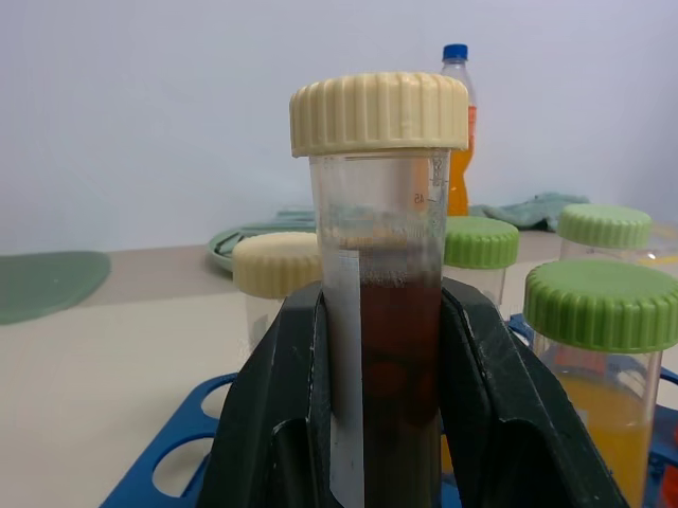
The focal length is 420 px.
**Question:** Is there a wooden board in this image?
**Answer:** no

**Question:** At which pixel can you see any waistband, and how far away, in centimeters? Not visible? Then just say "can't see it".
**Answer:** can't see it

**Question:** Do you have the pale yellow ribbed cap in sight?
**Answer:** yes

